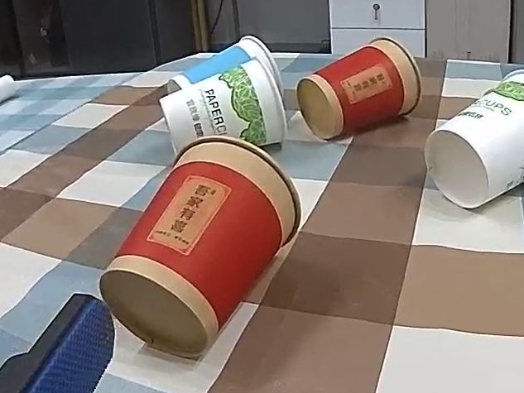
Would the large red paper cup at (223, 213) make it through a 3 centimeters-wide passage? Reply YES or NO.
NO

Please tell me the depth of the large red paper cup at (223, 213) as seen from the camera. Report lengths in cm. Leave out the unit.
21.3

